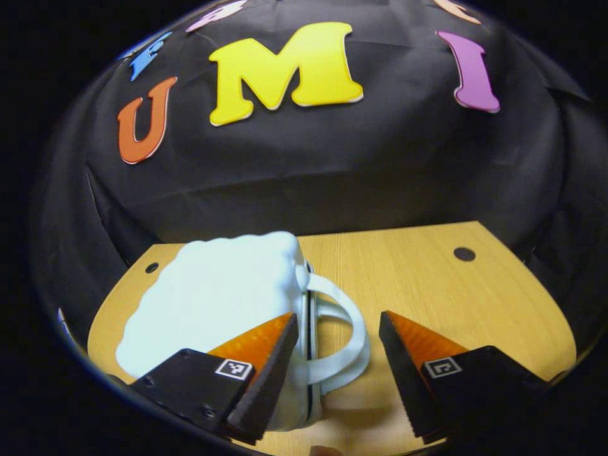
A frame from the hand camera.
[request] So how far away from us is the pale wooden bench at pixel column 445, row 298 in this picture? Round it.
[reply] 27 centimeters
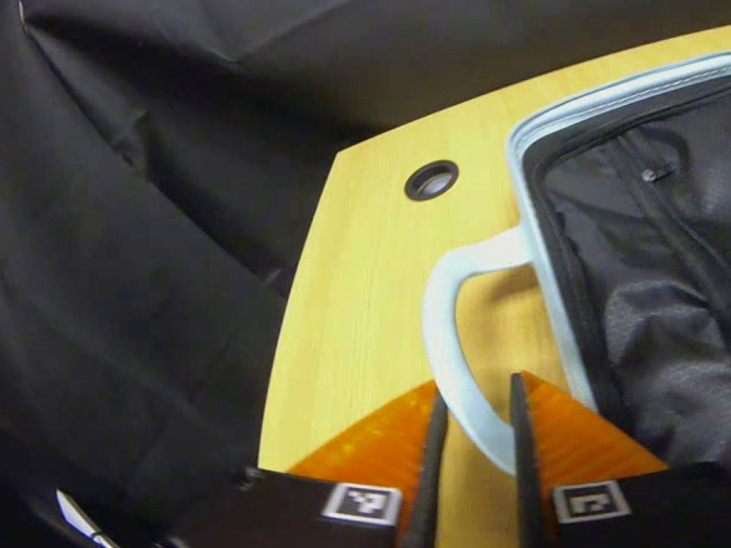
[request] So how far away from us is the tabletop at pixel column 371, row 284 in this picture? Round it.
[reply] 29 centimeters
